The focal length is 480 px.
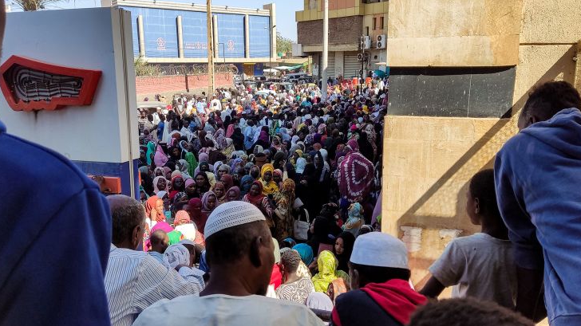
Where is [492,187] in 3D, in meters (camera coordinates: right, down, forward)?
(0.91, 0.11, 2.15)

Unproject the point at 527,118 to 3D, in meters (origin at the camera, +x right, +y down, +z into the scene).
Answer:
(1.04, -0.20, 2.08)

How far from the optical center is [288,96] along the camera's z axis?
2421 cm

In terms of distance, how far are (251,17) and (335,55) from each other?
20865mm

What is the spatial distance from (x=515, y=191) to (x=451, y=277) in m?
0.52

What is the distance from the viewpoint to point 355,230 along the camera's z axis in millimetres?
5780

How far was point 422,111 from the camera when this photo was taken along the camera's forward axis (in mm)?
4217

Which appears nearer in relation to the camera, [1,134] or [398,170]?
[1,134]

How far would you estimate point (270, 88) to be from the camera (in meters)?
31.0

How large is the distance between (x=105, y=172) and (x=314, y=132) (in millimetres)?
7679

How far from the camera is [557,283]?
170cm

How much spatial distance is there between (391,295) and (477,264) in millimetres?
496

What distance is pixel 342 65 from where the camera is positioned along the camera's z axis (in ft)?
118

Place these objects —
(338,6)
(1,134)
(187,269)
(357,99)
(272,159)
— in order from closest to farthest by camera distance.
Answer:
(1,134) < (187,269) < (272,159) < (357,99) < (338,6)

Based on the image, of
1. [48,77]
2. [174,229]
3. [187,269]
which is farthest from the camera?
[174,229]

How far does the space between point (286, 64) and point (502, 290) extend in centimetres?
6095

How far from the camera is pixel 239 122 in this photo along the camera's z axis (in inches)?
524

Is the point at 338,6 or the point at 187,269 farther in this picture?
the point at 338,6

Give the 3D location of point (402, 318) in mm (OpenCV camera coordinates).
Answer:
(417, 579, 1769)

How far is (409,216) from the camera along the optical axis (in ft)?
14.2

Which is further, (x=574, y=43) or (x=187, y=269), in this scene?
(x=574, y=43)

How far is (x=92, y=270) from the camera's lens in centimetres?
87

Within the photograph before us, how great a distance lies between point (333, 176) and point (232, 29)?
46.9 metres
